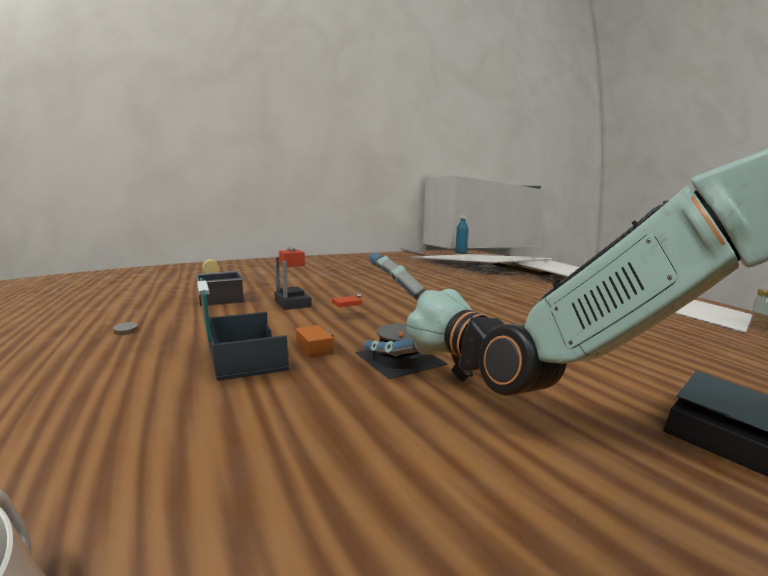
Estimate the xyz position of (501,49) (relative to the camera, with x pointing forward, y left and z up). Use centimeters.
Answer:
(250.1, -97.2, 197.2)

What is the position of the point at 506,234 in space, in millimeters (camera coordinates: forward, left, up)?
(2455, -853, 373)

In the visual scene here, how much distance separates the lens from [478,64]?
95.09 inches

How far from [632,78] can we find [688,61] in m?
0.722

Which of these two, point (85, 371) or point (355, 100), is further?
point (355, 100)

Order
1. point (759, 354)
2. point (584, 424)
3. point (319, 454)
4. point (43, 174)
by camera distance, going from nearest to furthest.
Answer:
point (319, 454) < point (584, 424) < point (759, 354) < point (43, 174)

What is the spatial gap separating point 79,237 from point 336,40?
1.818 meters

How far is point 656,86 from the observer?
272.4 centimetres

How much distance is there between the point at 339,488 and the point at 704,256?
35.1 centimetres

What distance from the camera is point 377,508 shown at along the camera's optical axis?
10.63 inches

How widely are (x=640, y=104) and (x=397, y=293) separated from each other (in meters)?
3.866

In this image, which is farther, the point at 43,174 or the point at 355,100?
the point at 355,100

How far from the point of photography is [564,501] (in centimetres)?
26.4

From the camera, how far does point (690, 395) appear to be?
0.331 meters

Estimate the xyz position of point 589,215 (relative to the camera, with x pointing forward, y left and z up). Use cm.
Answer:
(354.4, -224.2, 79.1)

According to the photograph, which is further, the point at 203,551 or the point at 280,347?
the point at 280,347

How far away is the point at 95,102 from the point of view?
1.293 meters

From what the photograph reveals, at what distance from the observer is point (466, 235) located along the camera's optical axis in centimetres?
204.6

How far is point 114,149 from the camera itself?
1.414 meters

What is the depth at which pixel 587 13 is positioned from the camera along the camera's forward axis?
3064mm

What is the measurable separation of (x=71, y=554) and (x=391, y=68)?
2.530 metres

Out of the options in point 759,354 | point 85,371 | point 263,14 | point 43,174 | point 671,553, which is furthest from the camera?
point 263,14

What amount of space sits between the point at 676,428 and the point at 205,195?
2.003m
